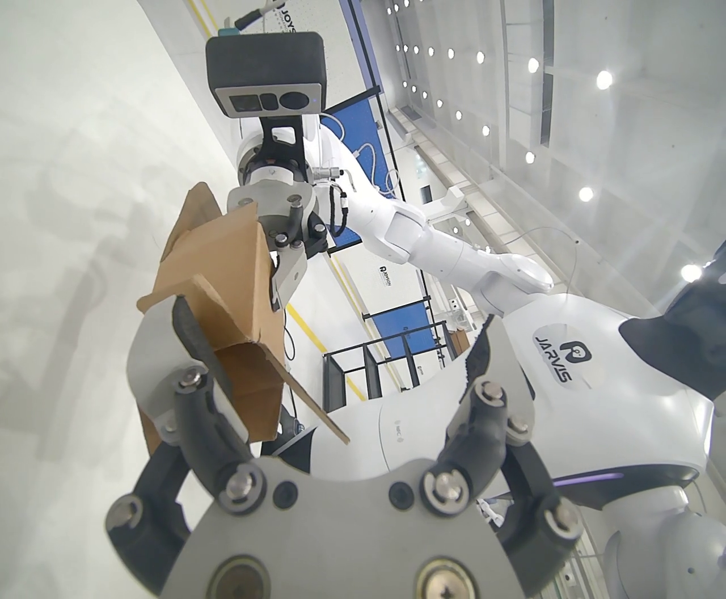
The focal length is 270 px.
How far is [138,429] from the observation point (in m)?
0.248

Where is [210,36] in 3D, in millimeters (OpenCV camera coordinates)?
(-1107, -2168, 2029)

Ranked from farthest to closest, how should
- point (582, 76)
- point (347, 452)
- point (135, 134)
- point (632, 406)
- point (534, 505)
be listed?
point (582, 76), point (347, 452), point (135, 134), point (632, 406), point (534, 505)

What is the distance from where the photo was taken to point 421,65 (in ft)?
18.224

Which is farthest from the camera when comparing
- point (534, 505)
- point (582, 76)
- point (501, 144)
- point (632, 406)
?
point (501, 144)

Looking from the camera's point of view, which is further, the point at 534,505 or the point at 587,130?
the point at 587,130

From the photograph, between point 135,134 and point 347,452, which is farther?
point 347,452

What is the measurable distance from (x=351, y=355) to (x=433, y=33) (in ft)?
21.190

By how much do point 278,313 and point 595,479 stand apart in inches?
16.56

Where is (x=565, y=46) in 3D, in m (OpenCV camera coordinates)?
(2.666, -3.140, 2.937)

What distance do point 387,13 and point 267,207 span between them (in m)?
7.217

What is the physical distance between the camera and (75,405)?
0.203 metres

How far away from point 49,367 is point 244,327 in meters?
0.198

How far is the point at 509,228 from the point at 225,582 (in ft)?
19.867

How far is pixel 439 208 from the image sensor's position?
5.783 m

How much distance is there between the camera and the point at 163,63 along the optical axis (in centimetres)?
42.9

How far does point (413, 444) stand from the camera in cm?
46.6

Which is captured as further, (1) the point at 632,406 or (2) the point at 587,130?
(2) the point at 587,130

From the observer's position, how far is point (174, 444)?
74 millimetres

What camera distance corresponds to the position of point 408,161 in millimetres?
5927

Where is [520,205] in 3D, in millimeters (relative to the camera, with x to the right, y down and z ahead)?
(3109, -1770, 4727)

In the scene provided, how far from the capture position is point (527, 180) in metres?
4.492

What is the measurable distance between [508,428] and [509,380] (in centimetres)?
1.9
